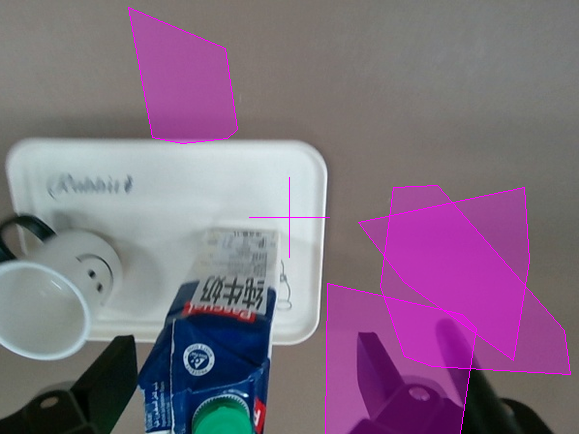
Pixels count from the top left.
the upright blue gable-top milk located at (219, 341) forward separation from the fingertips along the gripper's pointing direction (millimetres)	46
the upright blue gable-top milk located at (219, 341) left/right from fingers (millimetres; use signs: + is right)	-18
